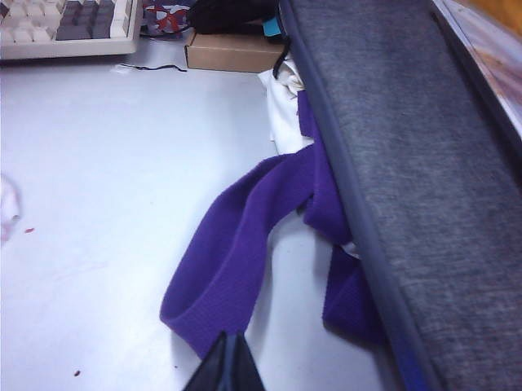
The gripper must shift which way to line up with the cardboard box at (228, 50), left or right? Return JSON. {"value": "left"}
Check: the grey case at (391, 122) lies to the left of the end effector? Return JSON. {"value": false}
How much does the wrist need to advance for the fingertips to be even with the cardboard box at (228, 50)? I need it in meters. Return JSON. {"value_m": 0.409}
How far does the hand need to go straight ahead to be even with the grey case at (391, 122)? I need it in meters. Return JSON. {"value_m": 0.161}
